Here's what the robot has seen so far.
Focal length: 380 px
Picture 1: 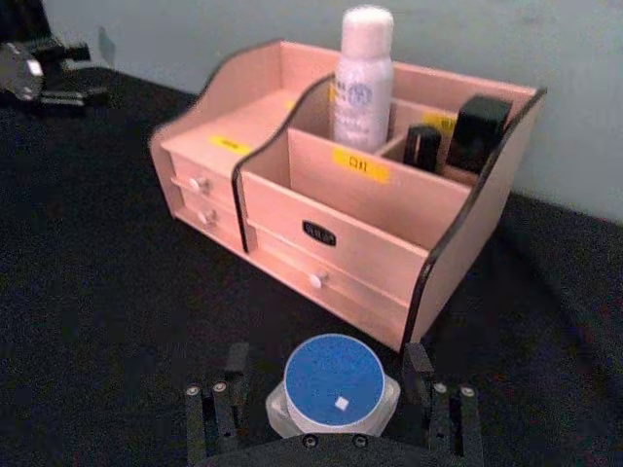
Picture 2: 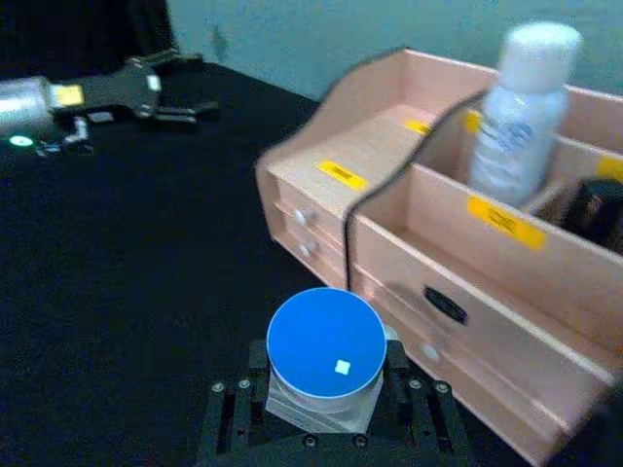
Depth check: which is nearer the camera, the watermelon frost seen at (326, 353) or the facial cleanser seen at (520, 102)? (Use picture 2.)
The watermelon frost is closer.
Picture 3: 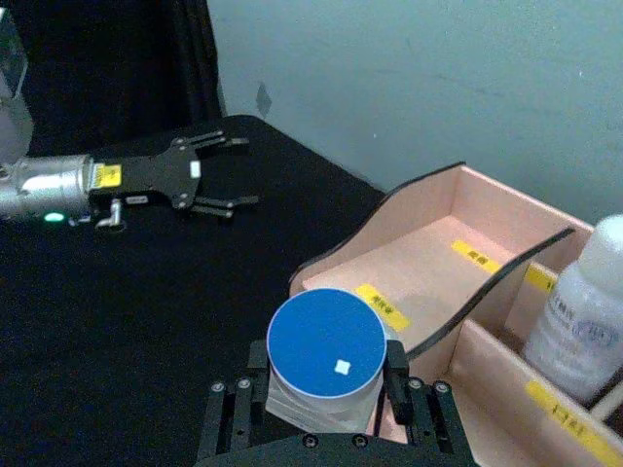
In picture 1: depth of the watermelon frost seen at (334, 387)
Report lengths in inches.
7.8 inches or so.
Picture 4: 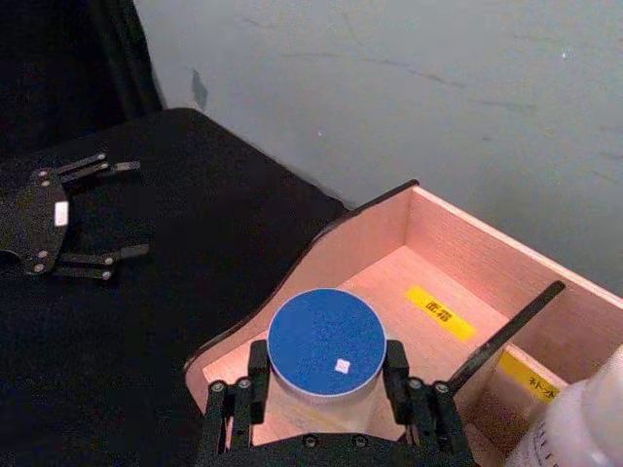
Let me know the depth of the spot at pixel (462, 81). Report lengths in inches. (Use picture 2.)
It's roughly 13.1 inches from the lens.
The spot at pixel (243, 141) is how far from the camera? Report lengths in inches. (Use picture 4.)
Around 24.6 inches.
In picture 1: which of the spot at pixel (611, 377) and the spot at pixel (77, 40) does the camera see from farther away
That would be the spot at pixel (77, 40).
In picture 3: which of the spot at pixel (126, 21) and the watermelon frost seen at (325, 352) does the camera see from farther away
The spot at pixel (126, 21), by depth.
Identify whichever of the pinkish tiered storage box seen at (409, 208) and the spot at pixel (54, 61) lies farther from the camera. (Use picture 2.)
The spot at pixel (54, 61) sits farther back.
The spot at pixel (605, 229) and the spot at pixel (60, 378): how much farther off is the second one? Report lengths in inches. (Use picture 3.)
The spot at pixel (60, 378) is farther by 6.3 inches.
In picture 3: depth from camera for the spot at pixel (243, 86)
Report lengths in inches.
Maybe 33.6 inches.
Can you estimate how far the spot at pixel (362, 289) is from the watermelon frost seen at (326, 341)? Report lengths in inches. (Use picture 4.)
Around 4.7 inches, point to point.
